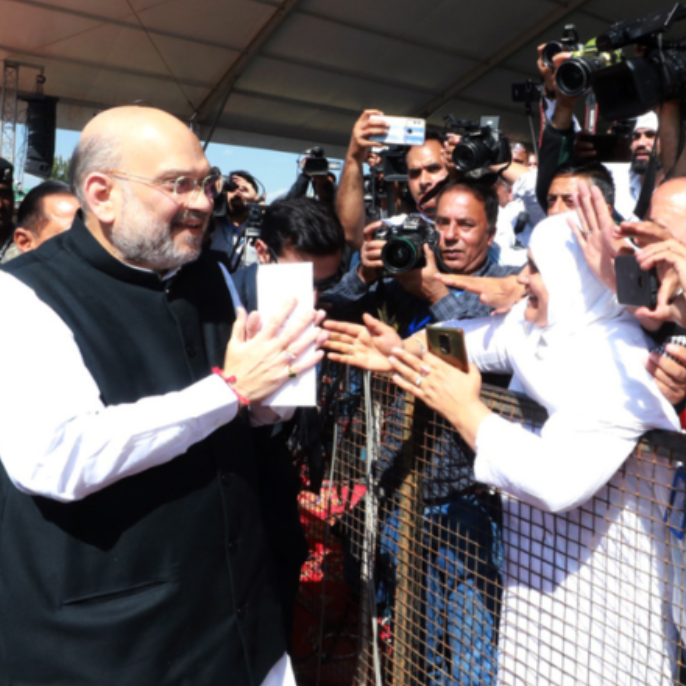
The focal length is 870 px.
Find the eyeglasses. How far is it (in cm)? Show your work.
Position in the image: (180, 184)
Edges: (106, 175), (223, 189)
Span in pixels = √((223 − 106)² + (189 − 175)²) = 118 px
Actual span ≈ 17.9 cm
Depth = focal length × actual span ÷ span in pixels = 870 × 17.9 ÷ 118 = 132.0 cm
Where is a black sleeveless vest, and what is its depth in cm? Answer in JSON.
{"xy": [133, 544], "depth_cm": 127.4}
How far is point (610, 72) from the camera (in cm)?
168.4
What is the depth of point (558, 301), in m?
1.464
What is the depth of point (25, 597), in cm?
125.9
